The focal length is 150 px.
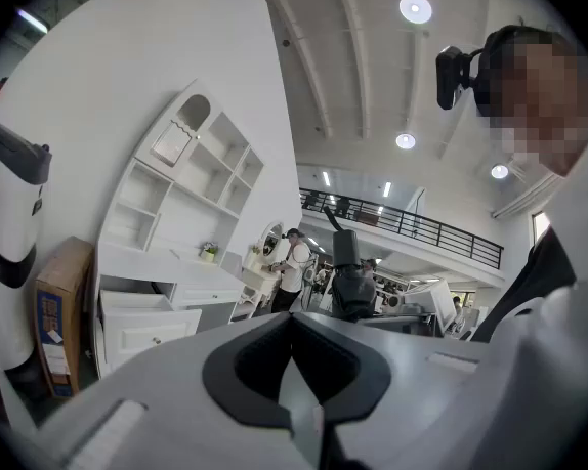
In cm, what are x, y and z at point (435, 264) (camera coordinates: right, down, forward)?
(432.3, 88.2, 369.2)

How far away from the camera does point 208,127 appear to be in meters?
0.902

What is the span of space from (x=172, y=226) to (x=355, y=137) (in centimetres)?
617.5

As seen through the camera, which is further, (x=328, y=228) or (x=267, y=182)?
(x=328, y=228)

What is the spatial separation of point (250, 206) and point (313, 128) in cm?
496.7

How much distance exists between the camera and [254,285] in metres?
1.928

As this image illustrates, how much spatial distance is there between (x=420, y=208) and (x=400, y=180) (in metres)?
1.349

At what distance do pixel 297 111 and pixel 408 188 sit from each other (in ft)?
16.899

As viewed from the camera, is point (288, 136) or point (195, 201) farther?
point (288, 136)

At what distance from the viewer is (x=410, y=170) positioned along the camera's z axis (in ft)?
15.098

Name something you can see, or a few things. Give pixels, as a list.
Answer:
- drawer (138, 306)

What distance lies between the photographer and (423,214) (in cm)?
453.4

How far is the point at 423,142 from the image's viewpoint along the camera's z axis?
3.765 m

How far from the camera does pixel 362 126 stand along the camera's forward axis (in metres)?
4.458

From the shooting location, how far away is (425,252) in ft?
12.565

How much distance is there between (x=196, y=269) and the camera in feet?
3.361

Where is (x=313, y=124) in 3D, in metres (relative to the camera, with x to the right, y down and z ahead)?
(0.733, -4.054, 4.951)
